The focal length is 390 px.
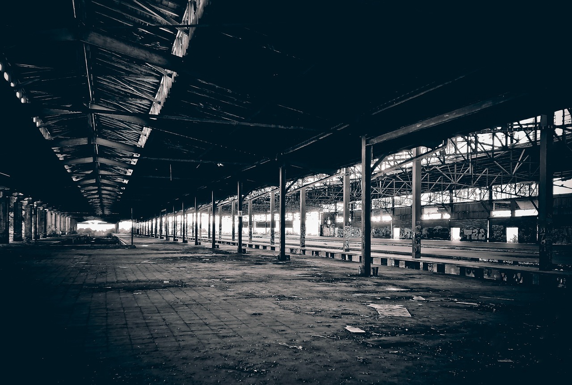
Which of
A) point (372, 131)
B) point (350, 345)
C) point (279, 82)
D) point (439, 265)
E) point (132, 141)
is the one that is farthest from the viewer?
point (132, 141)

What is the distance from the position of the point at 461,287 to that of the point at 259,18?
8.30 m

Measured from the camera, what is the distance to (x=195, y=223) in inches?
1287

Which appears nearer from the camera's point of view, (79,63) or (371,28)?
(371,28)

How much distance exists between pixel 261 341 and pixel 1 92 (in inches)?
345

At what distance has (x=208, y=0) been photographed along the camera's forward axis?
255 inches

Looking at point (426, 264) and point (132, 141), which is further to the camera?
point (132, 141)

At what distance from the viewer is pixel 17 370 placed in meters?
3.74

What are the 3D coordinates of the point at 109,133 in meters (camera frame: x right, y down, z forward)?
(-8.02, -2.69, 17.70)

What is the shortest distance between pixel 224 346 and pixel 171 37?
24.1 feet

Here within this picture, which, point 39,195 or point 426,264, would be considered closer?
point 426,264

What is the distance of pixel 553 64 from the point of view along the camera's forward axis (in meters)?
6.84

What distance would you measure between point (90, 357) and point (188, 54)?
21.0 feet

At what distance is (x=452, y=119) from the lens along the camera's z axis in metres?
9.22

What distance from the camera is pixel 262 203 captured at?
66438 millimetres

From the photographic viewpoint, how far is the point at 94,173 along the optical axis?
24188mm

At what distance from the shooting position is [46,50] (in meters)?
9.68

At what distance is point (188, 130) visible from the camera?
1420 cm

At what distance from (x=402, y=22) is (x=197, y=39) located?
13.0 feet

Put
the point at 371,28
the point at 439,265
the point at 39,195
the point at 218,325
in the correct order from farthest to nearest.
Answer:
the point at 39,195 > the point at 439,265 > the point at 371,28 > the point at 218,325

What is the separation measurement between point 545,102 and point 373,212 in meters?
47.2

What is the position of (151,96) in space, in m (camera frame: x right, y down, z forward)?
(-4.24, -3.02, 12.24)

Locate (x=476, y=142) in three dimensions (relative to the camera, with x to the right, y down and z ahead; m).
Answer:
(12.48, -3.29, 25.47)
